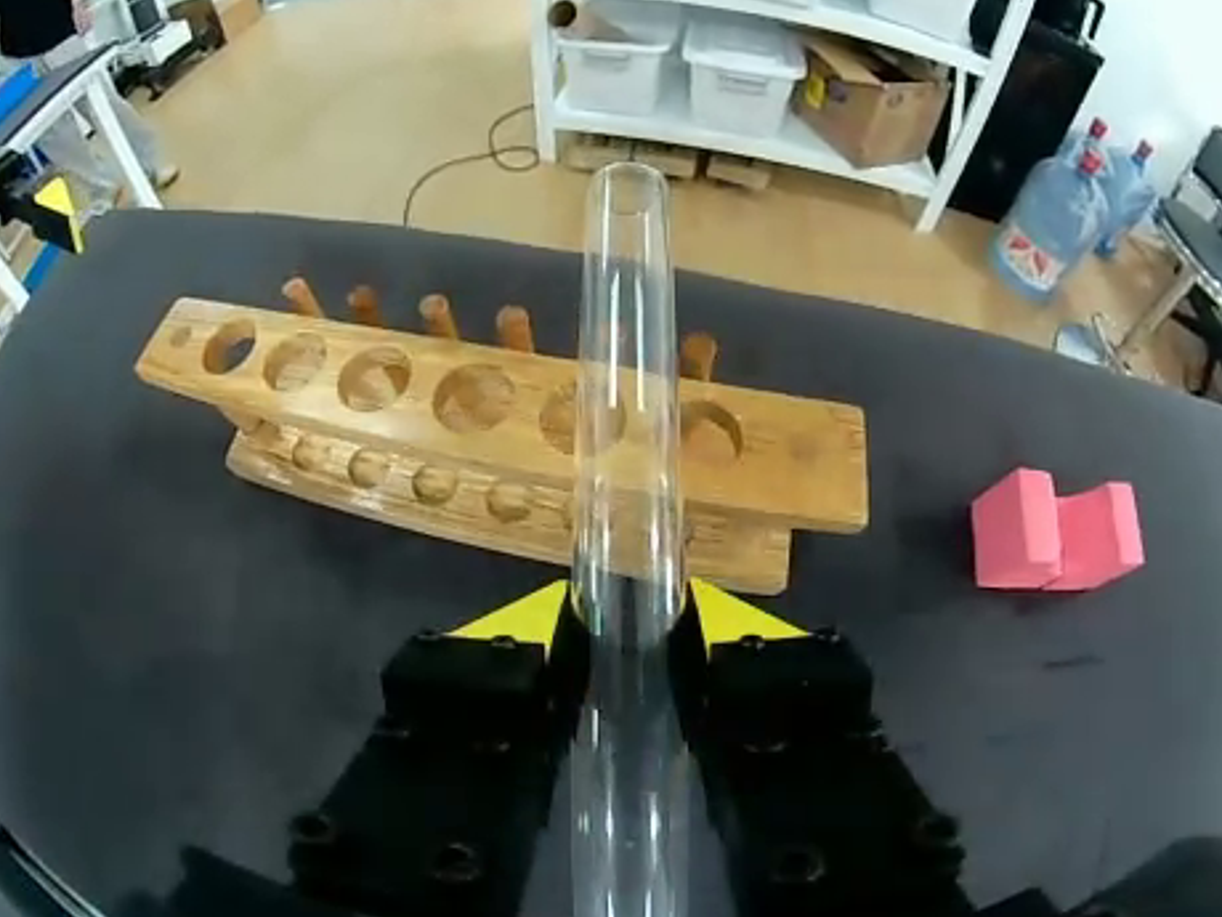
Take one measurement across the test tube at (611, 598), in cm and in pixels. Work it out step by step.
Real size ~ 2.2 cm
Opposite edges: (569, 598), (686, 598)
Size in pixels = 686 - 569 = 117 px
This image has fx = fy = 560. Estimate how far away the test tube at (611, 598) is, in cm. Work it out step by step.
Distance from the camera = focal length * real size / size in pixels = 560 * 2.2 / 117 = 10.5 cm
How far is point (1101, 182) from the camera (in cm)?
126.7
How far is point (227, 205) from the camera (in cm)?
147.9
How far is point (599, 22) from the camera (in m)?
1.27
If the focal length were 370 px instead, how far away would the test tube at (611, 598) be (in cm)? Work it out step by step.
Distance from the camera = focal length * real size / size in pixels = 370 * 2.2 / 117 = 7.0 cm
